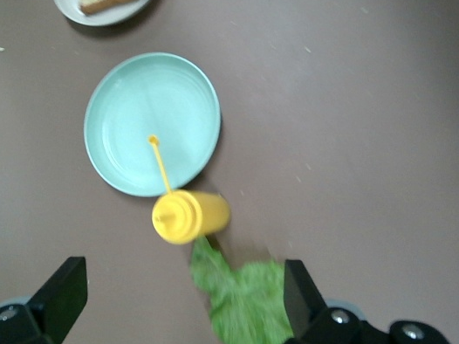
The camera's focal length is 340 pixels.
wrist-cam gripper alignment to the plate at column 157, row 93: Left: 62mm, then up: 93mm.
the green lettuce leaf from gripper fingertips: 270mm.
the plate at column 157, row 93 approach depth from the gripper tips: 331mm.
